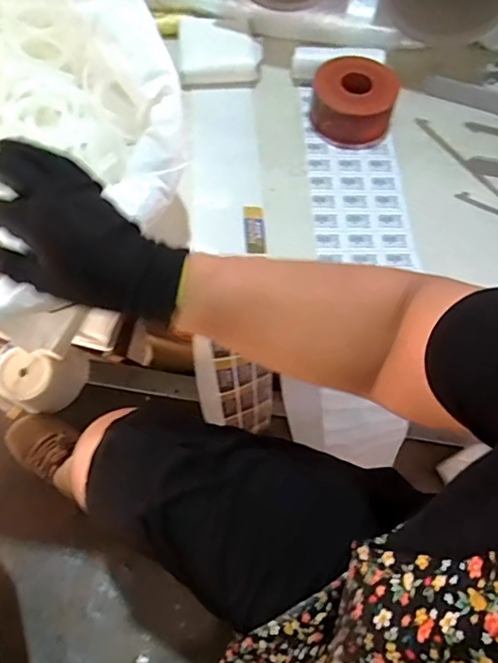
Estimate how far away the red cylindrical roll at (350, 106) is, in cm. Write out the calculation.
Endpoints: (355, 56), (355, 147)
Actual size ≈ 10.9 cm
Size in the image = 147 - 56 = 91 px
Focal length ≈ 530 px
Depth = focal length · actual size / size in the image = 530 · 10.9 / 91 = 63.5 cm
